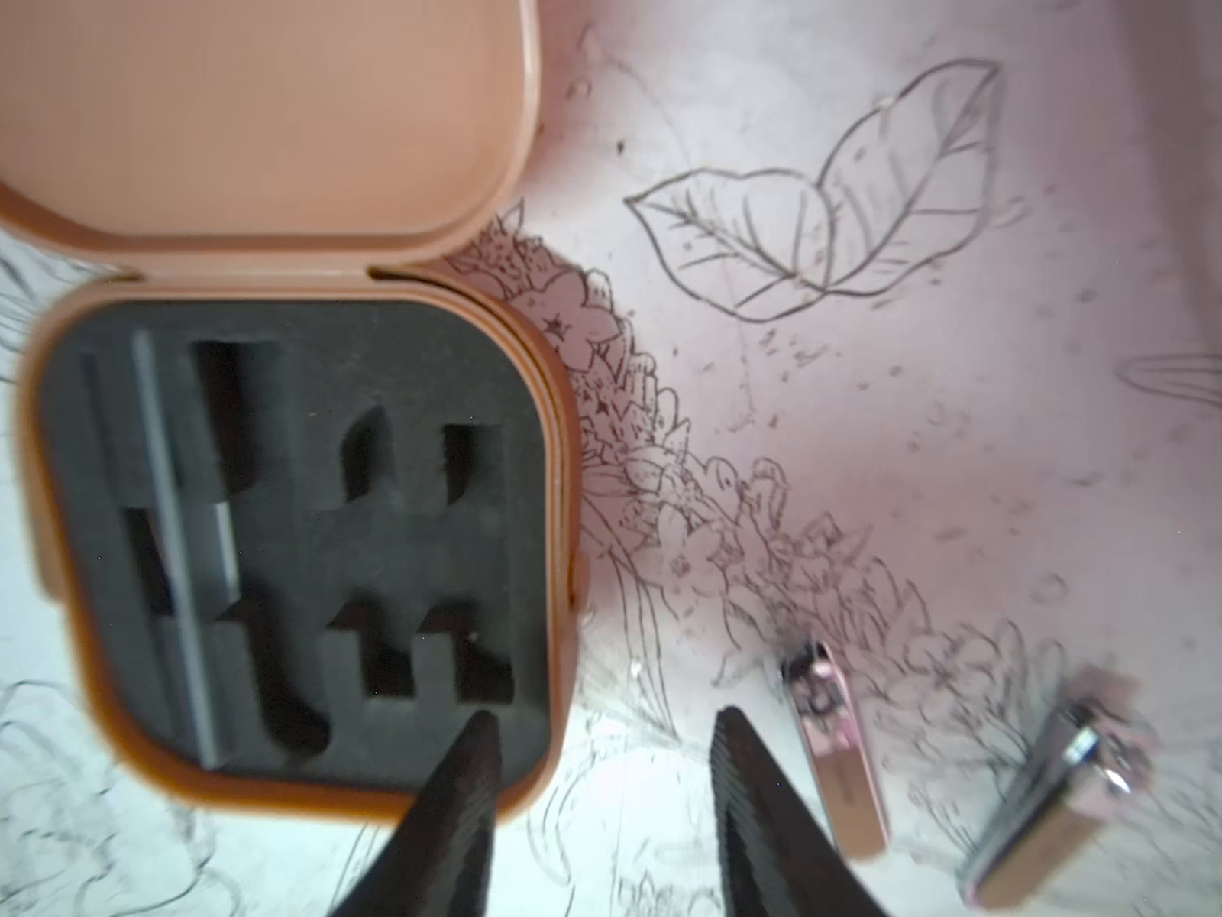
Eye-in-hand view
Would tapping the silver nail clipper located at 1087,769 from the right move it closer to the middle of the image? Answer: yes
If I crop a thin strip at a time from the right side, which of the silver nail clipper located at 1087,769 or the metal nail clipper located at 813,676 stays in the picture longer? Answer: the metal nail clipper
